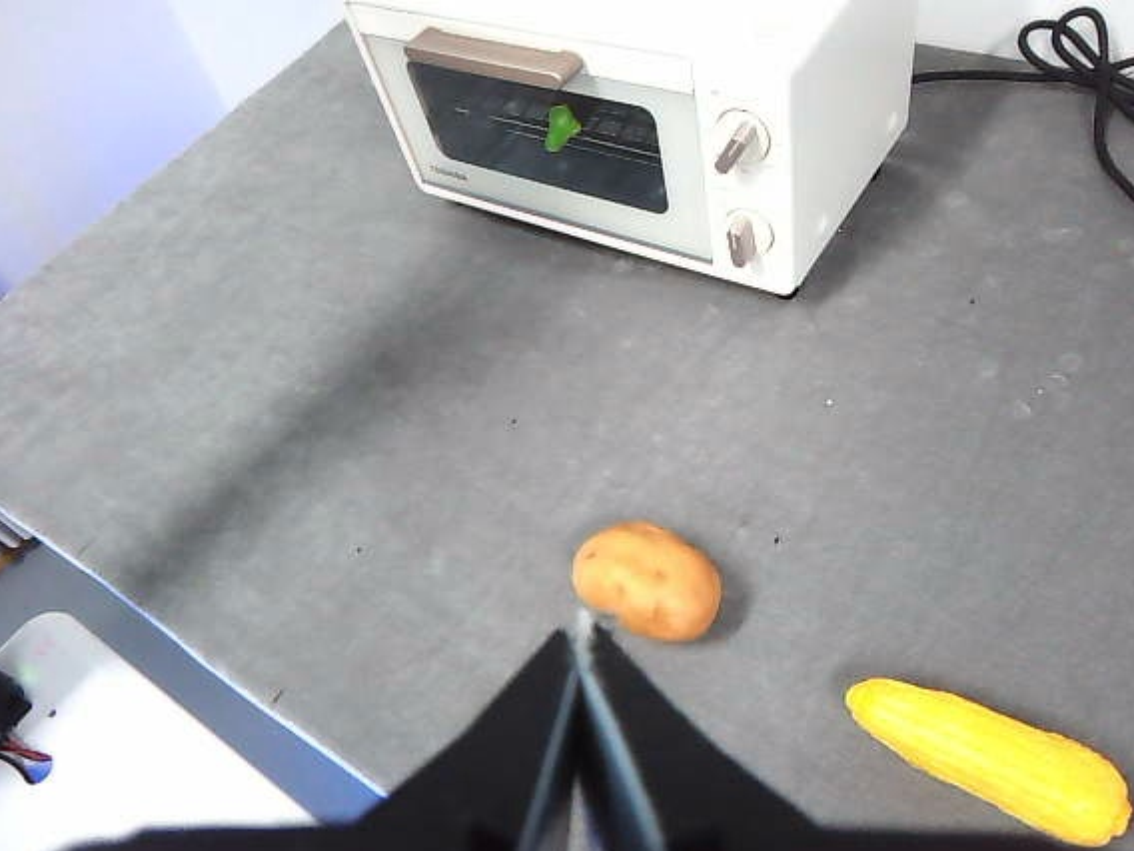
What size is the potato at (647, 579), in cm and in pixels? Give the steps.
Real span ≈ 8.7 cm
Opposite edges: (585, 542), (714, 619)
Span in pixels = √((714 − 585)² + (619 − 542)²) = 150 px
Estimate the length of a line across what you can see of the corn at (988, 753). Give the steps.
Real span ≈ 4.1 cm
Opposite edges: (972, 792), (1005, 715)
Span in pixels = √((1005 − 972)² + (792 − 715)²) = 84 px
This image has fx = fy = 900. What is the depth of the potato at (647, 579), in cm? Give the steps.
Distance = focal length × real span / span in pixels = 900 × 8.7 / 150 = 52.2 cm
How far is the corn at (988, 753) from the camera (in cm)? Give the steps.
Distance = focal length × real span / span in pixels = 900 × 4.1 / 84 = 43.9 cm
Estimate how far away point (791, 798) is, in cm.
47.7
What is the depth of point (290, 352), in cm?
74.5
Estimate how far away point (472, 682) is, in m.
0.548
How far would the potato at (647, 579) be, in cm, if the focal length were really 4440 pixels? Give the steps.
Distance = focal length × real span / span in pixels = 4440 × 8.7 / 150 = 257.5 cm
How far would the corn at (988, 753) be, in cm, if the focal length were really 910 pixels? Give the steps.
Distance = focal length × real span / span in pixels = 910 × 4.1 / 84 = 44.4 cm
